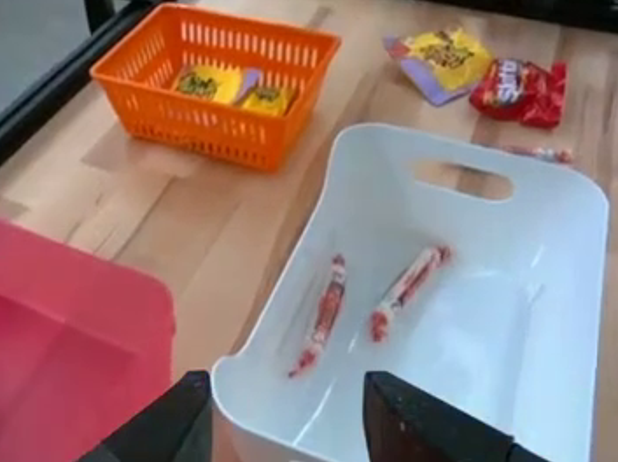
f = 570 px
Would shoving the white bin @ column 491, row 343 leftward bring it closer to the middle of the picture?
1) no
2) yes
2
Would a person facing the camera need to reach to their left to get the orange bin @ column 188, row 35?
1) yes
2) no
2
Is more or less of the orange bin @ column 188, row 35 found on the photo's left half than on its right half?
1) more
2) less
1
